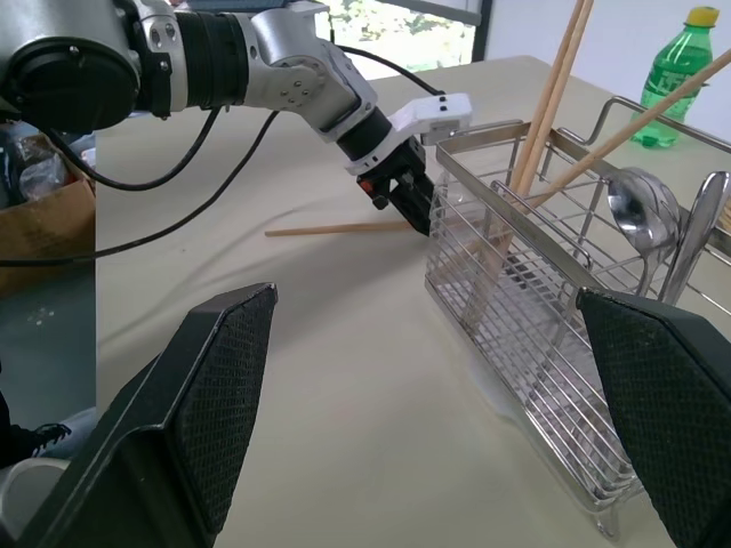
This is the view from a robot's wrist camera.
viewer distance to pixel x=444, y=339: 13.4 inches
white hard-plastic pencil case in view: no
nearest to cam (the metal spoon @ x=634, y=206|pixel x=308, y=199): the metal spoon @ x=634, y=206
